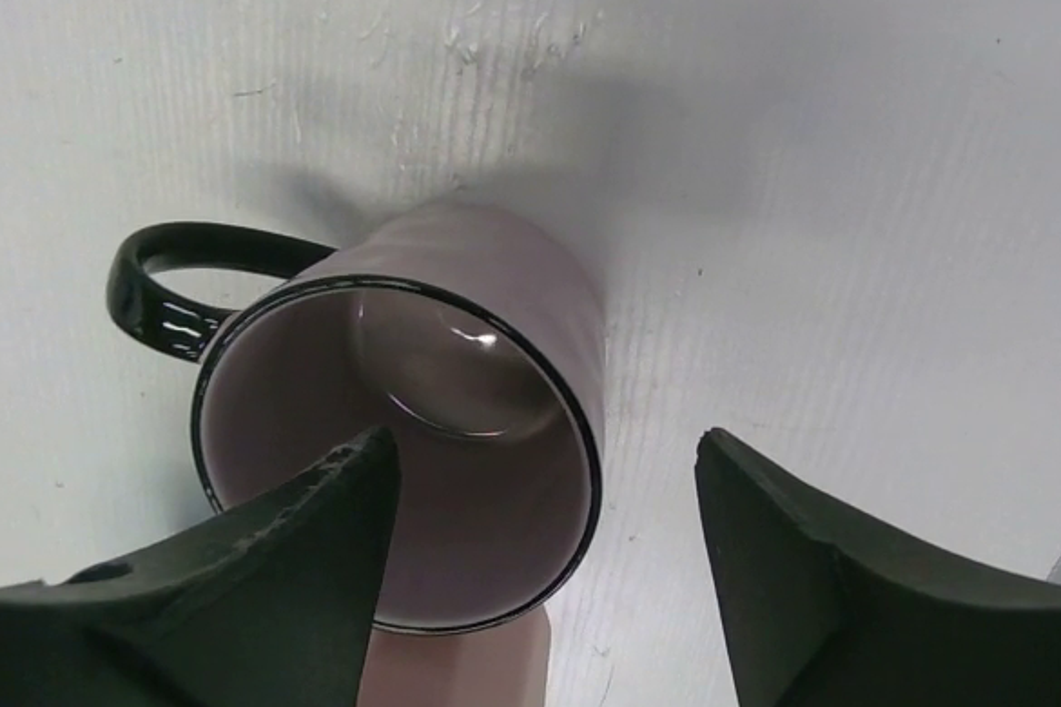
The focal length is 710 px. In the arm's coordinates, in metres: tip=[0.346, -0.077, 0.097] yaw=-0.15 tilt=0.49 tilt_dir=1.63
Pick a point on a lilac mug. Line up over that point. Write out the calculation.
Lilac mug: pixel (452, 332)
Spot straight below the gripper: (578, 314)
Gap right in the picture ≈ -0.040 m
Gap up in the picture ≈ -0.006 m
Picture right, in the arm's axes = (cos(yaw), sin(yaw)) = (cos(-0.15), sin(-0.15)) = (0.989, -0.149)
Picture up, in the arm's axes = (-sin(yaw), cos(yaw)) = (0.149, 0.989)
Move = gap right × picture right + gap up × picture up = -0.040 × (0.989, -0.149) + (-0.006) × (0.149, 0.989) = (-0.040, 0.000) m
New position = tip + move = (0.346, -0.077) + (-0.040, 0.000) = (0.306, -0.077) m
Length of the move = √((-0.040)² + 0.000²) = 0.040 m
Lined up already (within 0.02 m)? 0.040 ≥ 0.02, so no
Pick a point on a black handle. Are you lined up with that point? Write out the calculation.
Black handle: pixel (158, 316)
Spot straight below the gripper: (578, 314)
Gap right in the picture ≈ -0.084 m
Gap up in the picture ≈ 0.024 m
Picture right, in the arm's axes = (cos(yaw), sin(yaw)) = (cos(-0.15), sin(-0.15)) = (0.989, -0.149)
Picture up, in the arm's axes = (-sin(yaw), cos(yaw)) = (0.149, 0.989)
Move = gap right × picture right + gap up × picture up = -0.084 × (0.989, -0.149) + 0.024 × (0.149, 0.989) = (-0.080, 0.036) m
New position = tip + move = (0.346, -0.077) + (-0.080, 0.036) = (0.266, -0.041) m
Length of the move = √((-0.080)² + 0.036²) = 0.088 m
Lined up (within 0.02 m)? 0.088 ≥ 0.02, so no
